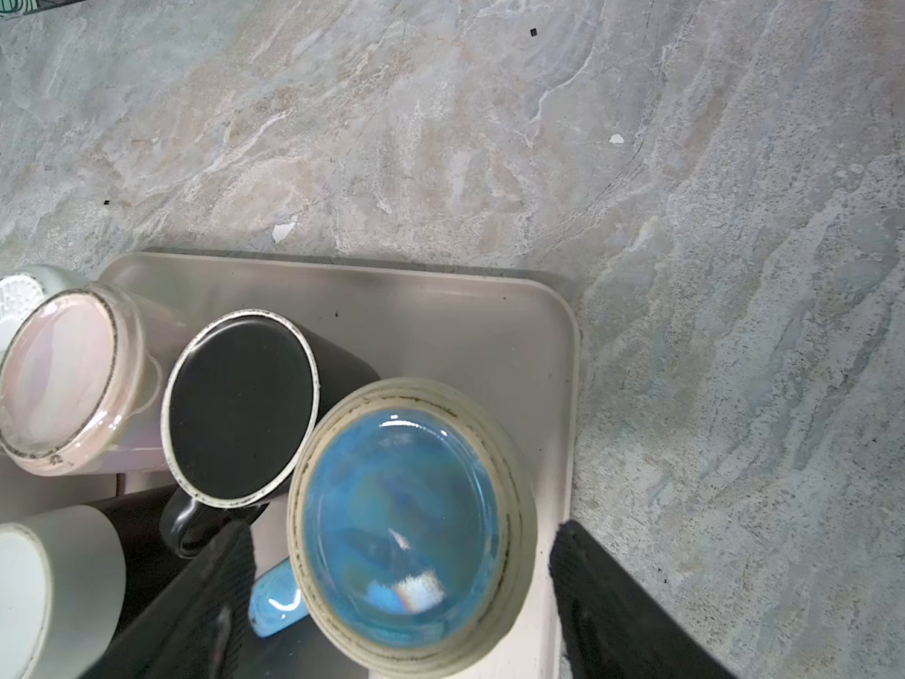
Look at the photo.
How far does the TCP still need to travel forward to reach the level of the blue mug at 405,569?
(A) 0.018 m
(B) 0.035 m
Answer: (A)
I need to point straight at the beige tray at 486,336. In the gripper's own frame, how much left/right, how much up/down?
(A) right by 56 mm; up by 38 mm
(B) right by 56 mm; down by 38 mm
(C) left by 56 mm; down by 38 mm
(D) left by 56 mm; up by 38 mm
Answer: (B)
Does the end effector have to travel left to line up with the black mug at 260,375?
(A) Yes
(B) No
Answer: (A)
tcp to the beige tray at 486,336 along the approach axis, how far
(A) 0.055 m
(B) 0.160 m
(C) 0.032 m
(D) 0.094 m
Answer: (B)
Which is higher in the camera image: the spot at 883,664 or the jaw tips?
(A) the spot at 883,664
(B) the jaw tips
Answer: (B)
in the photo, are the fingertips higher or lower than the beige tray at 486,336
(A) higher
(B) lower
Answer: (B)
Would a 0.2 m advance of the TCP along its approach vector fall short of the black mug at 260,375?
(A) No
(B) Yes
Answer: (A)
